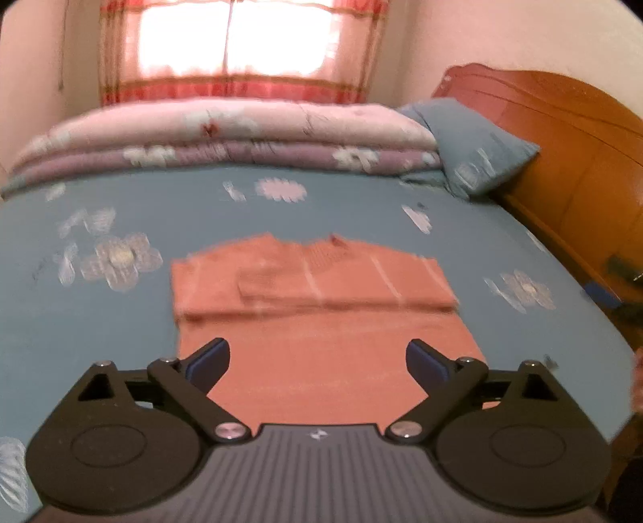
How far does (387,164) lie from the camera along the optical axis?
1024 millimetres

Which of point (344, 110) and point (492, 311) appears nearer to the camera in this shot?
point (492, 311)

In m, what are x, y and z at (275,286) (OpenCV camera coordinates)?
(-0.071, 0.024, 0.488)

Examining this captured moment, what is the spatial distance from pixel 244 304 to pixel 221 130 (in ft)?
2.23

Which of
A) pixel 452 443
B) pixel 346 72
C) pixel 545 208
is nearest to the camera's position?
pixel 452 443

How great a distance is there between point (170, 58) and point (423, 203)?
2135 mm

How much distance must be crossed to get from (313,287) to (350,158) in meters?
0.65

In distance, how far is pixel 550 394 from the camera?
63 millimetres

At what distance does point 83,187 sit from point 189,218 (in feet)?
1.57

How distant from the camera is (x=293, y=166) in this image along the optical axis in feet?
3.18

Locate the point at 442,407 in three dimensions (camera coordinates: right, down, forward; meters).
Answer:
(0.032, 0.035, 0.067)

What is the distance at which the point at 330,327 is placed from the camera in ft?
1.49

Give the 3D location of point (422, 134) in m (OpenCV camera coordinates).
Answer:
(0.406, -0.533, 1.037)

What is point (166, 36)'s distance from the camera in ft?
4.91

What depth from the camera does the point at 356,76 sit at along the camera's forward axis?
2.04 meters

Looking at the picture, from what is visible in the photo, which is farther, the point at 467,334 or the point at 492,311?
the point at 492,311

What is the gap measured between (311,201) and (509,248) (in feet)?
2.02

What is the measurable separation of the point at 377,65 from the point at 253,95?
1064mm

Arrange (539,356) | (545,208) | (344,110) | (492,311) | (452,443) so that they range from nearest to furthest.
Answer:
(452,443)
(539,356)
(492,311)
(545,208)
(344,110)

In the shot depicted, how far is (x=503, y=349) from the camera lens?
466 mm

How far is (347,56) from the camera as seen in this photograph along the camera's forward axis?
6.327 feet

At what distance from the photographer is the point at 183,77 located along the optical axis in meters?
1.74
